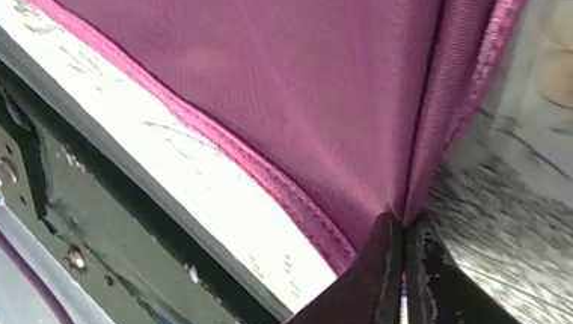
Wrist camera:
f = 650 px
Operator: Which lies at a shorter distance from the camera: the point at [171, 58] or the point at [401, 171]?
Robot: Looks like the point at [401, 171].
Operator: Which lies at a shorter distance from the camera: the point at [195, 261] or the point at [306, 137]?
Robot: Looks like the point at [306, 137].
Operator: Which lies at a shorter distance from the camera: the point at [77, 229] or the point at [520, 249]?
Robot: Looks like the point at [520, 249].
